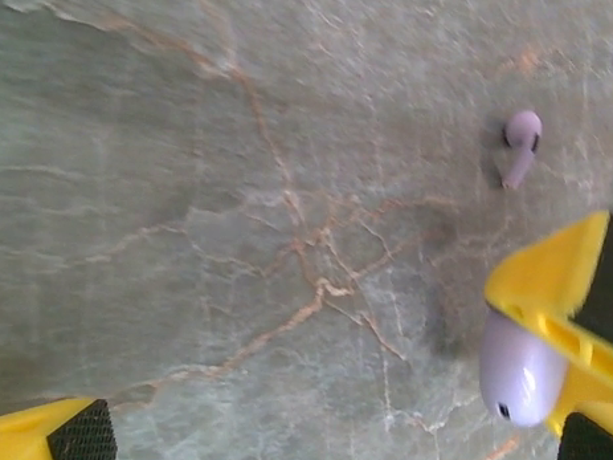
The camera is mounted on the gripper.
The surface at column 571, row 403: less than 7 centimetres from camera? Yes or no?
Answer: No.
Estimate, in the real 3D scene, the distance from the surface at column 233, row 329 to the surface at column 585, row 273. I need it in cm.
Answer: 9.1 centimetres.
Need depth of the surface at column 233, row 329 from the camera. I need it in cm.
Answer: 13.3 centimetres.
